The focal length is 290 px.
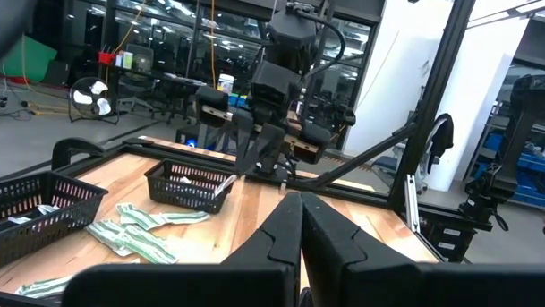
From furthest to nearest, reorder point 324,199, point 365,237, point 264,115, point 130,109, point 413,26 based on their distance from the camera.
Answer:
1. point 130,109
2. point 413,26
3. point 324,199
4. point 264,115
5. point 365,237

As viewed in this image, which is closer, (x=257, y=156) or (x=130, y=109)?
(x=257, y=156)

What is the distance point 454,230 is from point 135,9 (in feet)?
13.065

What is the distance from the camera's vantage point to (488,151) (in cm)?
351.6

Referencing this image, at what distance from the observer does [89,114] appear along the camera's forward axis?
3517 mm

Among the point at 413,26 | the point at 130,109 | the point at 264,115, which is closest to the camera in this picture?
the point at 264,115

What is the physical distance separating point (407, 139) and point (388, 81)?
3100 millimetres

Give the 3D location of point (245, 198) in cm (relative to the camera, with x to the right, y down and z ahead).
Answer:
(-5.8, 9.7, 62.6)

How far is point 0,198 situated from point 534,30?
4834 millimetres

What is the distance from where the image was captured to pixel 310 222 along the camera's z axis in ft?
0.272

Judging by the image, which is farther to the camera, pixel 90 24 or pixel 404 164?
pixel 90 24

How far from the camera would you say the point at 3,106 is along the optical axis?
11.081 feet

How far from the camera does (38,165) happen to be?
2.336 m

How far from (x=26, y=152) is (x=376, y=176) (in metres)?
3.441

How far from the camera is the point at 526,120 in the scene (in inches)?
27.71

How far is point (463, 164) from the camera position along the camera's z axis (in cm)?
353.7

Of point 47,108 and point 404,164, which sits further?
point 47,108

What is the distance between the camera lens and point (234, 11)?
349.3 centimetres

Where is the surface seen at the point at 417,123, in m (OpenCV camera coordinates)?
(0.353, -0.072, 0.700)

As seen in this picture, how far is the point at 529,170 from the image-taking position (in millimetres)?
3477

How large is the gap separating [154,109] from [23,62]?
1.608m

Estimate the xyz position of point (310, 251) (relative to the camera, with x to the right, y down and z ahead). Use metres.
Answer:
(0.011, 0.029, 0.085)

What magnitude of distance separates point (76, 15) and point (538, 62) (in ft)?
18.472
